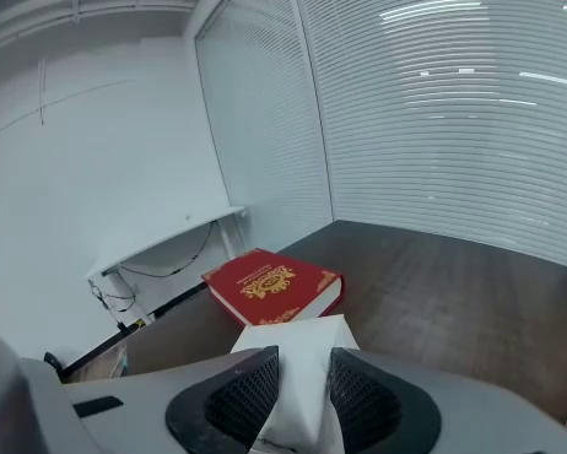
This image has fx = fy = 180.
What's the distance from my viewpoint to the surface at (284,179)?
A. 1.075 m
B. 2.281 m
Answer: A
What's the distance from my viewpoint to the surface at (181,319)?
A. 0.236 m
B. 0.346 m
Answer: B
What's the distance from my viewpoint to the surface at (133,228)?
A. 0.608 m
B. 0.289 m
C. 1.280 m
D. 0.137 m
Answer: C
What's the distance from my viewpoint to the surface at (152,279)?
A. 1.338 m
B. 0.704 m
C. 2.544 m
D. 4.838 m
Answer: A
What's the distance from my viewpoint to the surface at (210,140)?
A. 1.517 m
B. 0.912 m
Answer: A
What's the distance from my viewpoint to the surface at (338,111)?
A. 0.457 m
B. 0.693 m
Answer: B
